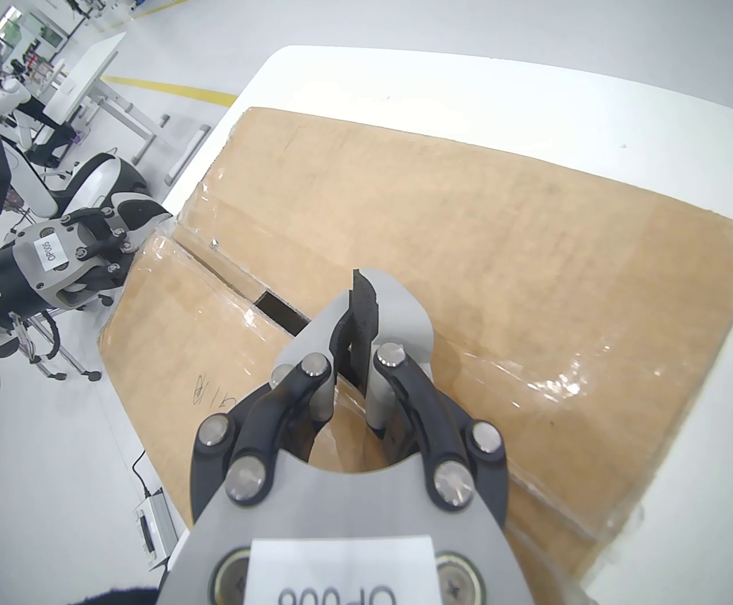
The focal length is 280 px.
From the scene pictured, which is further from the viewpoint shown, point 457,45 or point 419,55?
point 457,45

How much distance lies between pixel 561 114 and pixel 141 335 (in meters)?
0.441

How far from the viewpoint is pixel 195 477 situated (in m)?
0.061

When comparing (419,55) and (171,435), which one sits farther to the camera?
(419,55)

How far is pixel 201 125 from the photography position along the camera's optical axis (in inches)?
73.05

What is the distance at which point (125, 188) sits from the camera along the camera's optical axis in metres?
1.649

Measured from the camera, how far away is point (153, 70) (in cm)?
263.0

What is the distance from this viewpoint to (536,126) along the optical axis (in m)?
0.284

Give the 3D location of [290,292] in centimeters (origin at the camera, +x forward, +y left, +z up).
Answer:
(15.8, 3.8, 0.0)

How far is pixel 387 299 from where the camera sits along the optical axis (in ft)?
0.336

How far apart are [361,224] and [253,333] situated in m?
0.084

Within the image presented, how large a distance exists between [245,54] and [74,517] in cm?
303.7

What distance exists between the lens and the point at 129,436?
1.235 metres

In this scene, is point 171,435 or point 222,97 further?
point 222,97

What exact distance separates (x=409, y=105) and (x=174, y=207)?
480 millimetres

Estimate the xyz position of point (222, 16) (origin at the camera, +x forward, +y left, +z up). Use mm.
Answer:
(2344, 1242, 2553)

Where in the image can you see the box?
[458,219]

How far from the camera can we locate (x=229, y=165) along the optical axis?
20.8 centimetres
